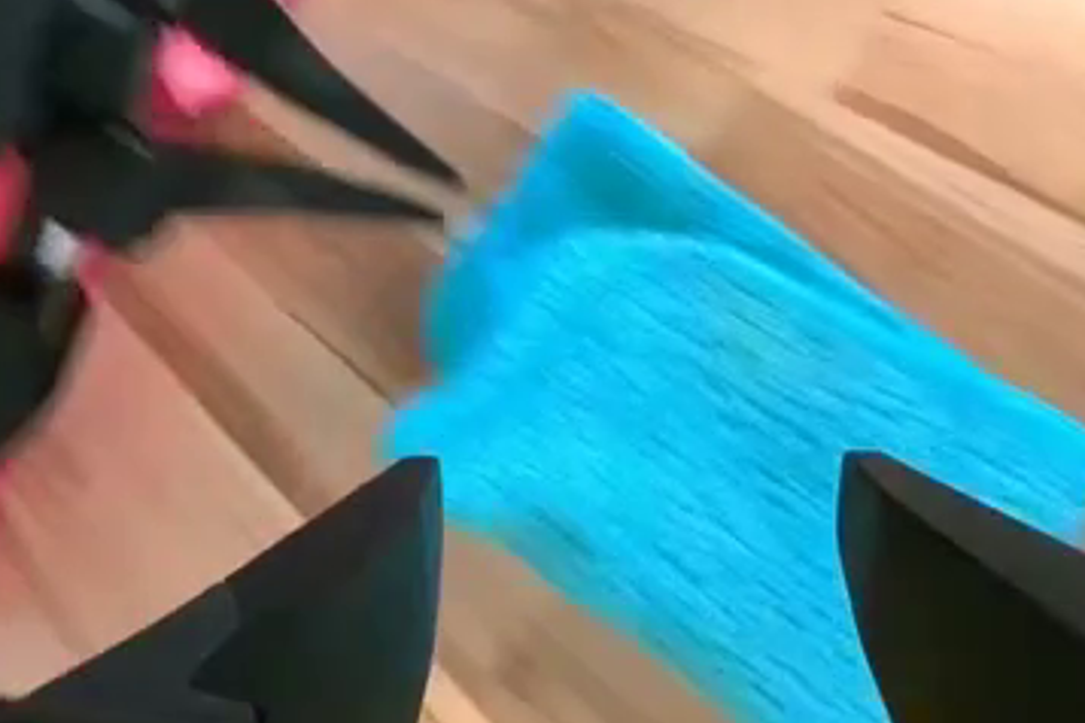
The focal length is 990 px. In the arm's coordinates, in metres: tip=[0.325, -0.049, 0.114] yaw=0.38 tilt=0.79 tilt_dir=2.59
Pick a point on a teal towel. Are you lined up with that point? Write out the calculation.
Teal towel: at (673, 366)
Going straight down, the gripper lands at: (904, 536)
Gap right in the image ≈ -0.042 m
Gap up in the image ≈ 0.037 m
Image right, in the arm's axes = (cos(yaw), sin(yaw)) = (cos(0.38), sin(0.38)) = (0.929, 0.371)
Image up, in the arm's axes = (-sin(yaw), cos(yaw)) = (-0.371, 0.929)
Move = gap right × image right + gap up × image up = -0.042 × (0.929, 0.371) + 0.037 × (-0.371, 0.929) = (-0.053, 0.019) m
Goal = tip + move = (0.325, -0.049) + (-0.053, 0.019) = (0.272, -0.030) m
Distance to move = √((-0.053)² + 0.019²) = 0.056 m
Lined up (within 0.02 m)? 0.056 ≥ 0.02, so no
